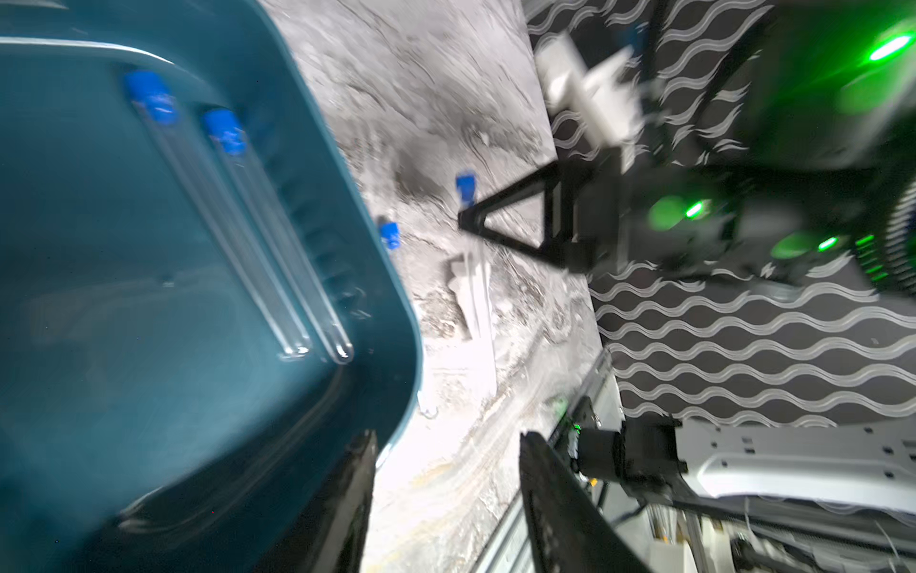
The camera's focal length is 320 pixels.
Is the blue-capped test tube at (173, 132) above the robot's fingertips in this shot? yes
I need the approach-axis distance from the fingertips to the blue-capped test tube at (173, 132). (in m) 0.122
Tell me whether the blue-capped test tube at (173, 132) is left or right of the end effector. left
